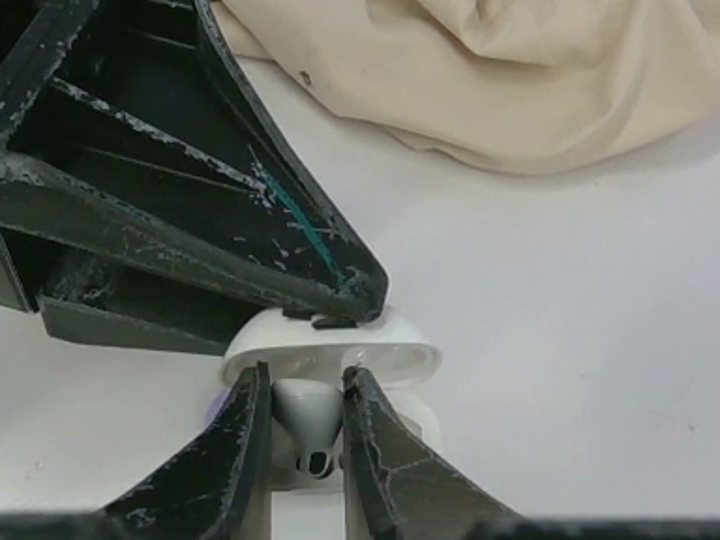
> Taking depth into account, what's the distance between the spot at pixel (134, 454) and the spot at pixel (454, 162)? Roughly is fine.
~25 centimetres
> Give me the depth of the spot at pixel (488, 40). Roughly is fine.
~44 centimetres
> What distance is the spot at pixel (17, 529) from the camera at? Roughly is fine.
~3 centimetres
